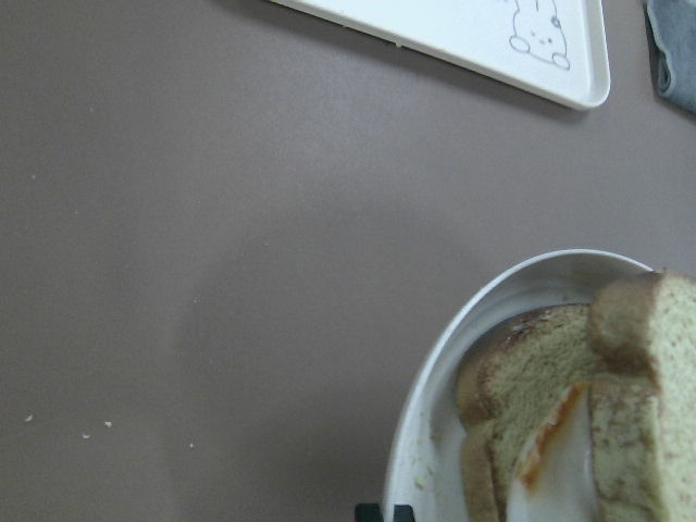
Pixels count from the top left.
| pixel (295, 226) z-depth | 26.8 cm. |
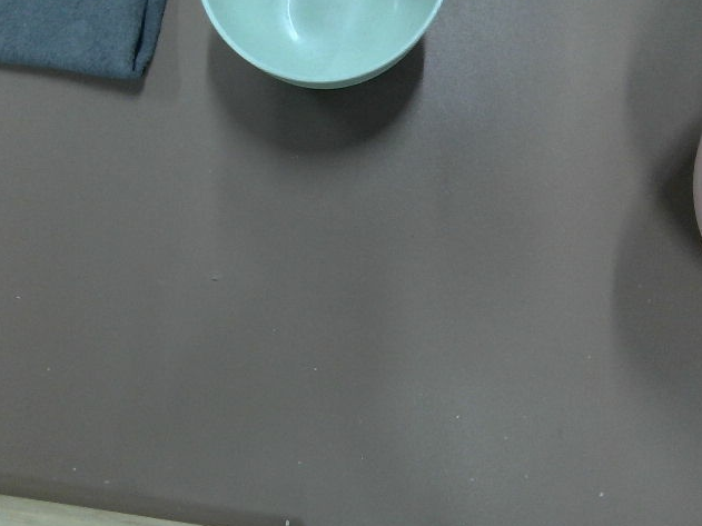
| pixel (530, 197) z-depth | 31.6 cm. |
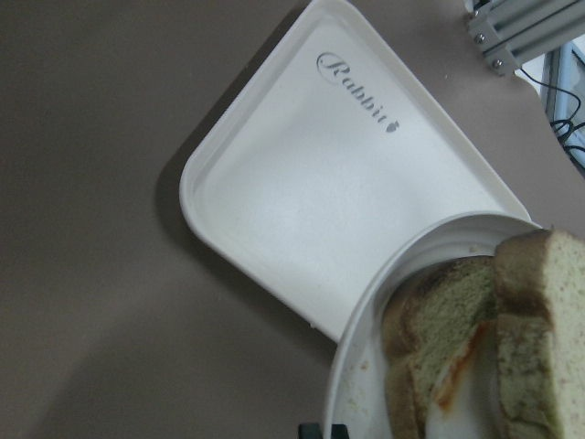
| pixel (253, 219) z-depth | 26.5 cm. |
